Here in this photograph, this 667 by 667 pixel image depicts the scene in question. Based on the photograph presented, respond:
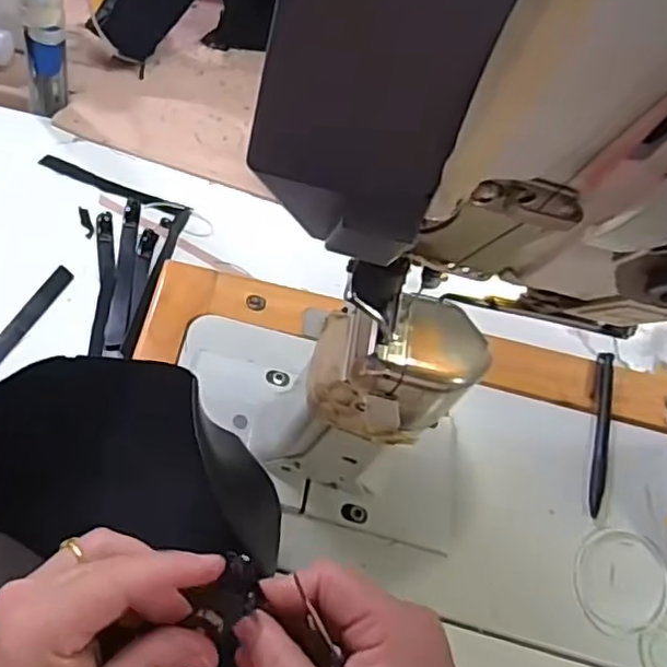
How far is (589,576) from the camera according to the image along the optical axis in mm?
489

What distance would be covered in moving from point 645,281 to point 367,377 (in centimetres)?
14.6

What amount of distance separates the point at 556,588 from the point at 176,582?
0.319 m

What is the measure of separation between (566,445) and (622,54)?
1.379 ft

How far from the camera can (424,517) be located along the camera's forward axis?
475 millimetres

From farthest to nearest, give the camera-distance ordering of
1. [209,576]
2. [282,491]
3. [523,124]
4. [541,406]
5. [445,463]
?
[541,406], [445,463], [282,491], [209,576], [523,124]

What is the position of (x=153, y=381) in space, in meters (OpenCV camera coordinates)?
(-0.097, 0.025, 0.327)

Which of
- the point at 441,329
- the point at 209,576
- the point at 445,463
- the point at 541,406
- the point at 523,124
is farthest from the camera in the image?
the point at 541,406

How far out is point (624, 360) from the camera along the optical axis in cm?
64.2

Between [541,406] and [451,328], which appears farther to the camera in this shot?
[541,406]

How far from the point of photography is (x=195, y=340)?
1.622 ft

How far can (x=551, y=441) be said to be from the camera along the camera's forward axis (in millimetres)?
543

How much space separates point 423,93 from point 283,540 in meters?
0.346

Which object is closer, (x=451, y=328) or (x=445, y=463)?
(x=451, y=328)

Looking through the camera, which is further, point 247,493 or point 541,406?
point 541,406

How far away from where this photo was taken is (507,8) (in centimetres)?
15.0

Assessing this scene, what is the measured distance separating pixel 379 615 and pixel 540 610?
243 millimetres

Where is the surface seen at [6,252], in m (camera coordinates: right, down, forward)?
(-0.291, -0.073, 0.514)

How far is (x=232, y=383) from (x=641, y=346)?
37.9 centimetres

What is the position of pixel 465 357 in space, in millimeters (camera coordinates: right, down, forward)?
(59, 10, 339)

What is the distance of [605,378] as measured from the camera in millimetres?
569

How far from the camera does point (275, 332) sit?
0.514 meters

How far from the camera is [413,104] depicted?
16.9 centimetres
